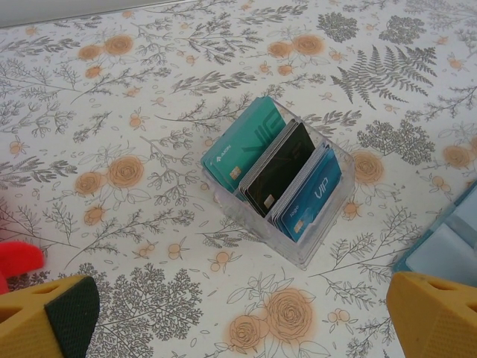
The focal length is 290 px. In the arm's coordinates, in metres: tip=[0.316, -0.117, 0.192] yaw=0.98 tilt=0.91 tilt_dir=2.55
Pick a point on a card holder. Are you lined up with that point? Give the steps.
Card holder: at (299, 253)
Going straight down, the gripper lands at: (243, 313)
Error right in the picture ≈ 0.049 m
Error up in the picture ≈ 0.047 m
Picture right, in the arm's axes = (cos(yaw), sin(yaw)) = (cos(0.98), sin(0.98)) = (0.557, 0.830)
Picture up, in the arm's axes = (-sin(yaw), cos(yaw)) = (-0.830, 0.557)
Move = error right · picture right + error up · picture up = 0.049 · (0.557, 0.830) + 0.047 · (-0.830, 0.557) = (-0.012, 0.067) m
Target = tip + move = (0.316, -0.117) + (-0.012, 0.067) = (0.304, -0.050) m
Distance to move = √((-0.012)² + 0.067²) = 0.068 m
Lined up (within 0.02 m)? 0.068 ≥ 0.02, so no
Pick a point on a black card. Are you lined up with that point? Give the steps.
Black card: at (272, 180)
Going straight down, the gripper lands at: (243, 313)
Error right in the picture ≈ 0.028 m
Error up in the picture ≈ 0.104 m
Picture right, in the arm's axes = (cos(yaw), sin(yaw)) = (cos(0.98), sin(0.98)) = (0.557, 0.830)
Picture up, in the arm's axes = (-sin(yaw), cos(yaw)) = (-0.830, 0.557)
Move = error right · picture right + error up · picture up = 0.028 · (0.557, 0.830) + 0.104 · (-0.830, 0.557) = (-0.071, 0.081) m
Target = tip + move = (0.316, -0.117) + (-0.071, 0.081) = (0.245, -0.036) m
Distance to move = √((-0.071)² + 0.081²) = 0.108 m
Lined up (within 0.02 m)? 0.108 ≥ 0.02, so no
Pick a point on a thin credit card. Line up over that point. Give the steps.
Thin credit card: at (300, 212)
Going straight down, the gripper lands at: (243, 313)
Error right in the picture ≈ 0.050 m
Error up in the picture ≈ 0.077 m
Picture right, in the arm's axes = (cos(yaw), sin(yaw)) = (cos(0.98), sin(0.98)) = (0.557, 0.830)
Picture up, in the arm's axes = (-sin(yaw), cos(yaw)) = (-0.830, 0.557)
Move = error right · picture right + error up · picture up = 0.050 · (0.557, 0.830) + 0.077 · (-0.830, 0.557) = (-0.036, 0.084) m
Target = tip + move = (0.316, -0.117) + (-0.036, 0.084) = (0.280, -0.033) m
Distance to move = √((-0.036)² + 0.084²) = 0.091 m
Lined up already (within 0.02 m)? 0.091 ≥ 0.02, so no
